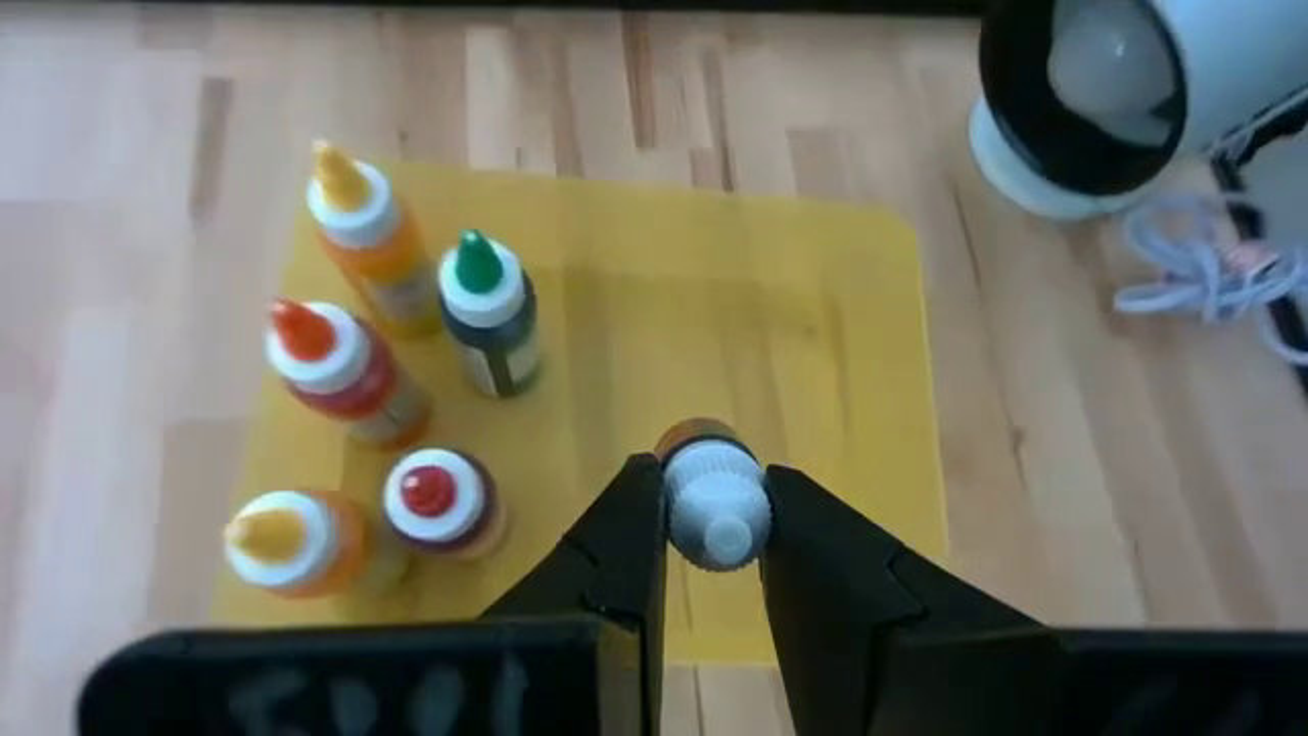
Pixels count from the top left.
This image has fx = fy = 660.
width check, the white cap near x=434, y=528 vs 13 mm: is it wider
Reply YES or NO.
Answer:
YES
Say which is nearer to the lens: the yellow tray near x=732, y=303 or the white cap near x=434, y=528. Answer in a sentence.
Answer:
It looks like the white cap is nearer.
Please report the distance between the lens and the small bottle near x=487, y=293. No need to be exact. Answer in a sentence.
Answer:
The camera is 219 mm from the small bottle near x=487, y=293.
